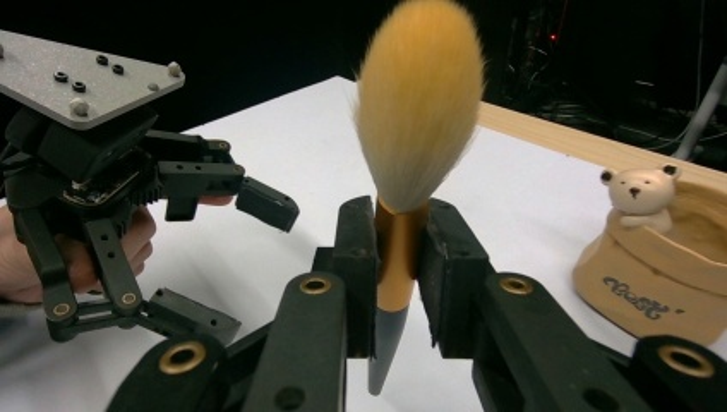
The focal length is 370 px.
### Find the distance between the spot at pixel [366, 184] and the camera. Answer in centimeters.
38.3 cm

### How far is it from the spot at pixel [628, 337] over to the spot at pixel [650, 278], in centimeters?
5.1 cm

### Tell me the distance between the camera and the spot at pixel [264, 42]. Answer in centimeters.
127.6 cm

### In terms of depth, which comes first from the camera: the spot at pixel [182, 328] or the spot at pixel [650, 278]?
the spot at pixel [182, 328]

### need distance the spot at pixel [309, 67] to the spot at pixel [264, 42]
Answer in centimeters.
23.3 cm

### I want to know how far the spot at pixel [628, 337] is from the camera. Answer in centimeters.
22.9 cm

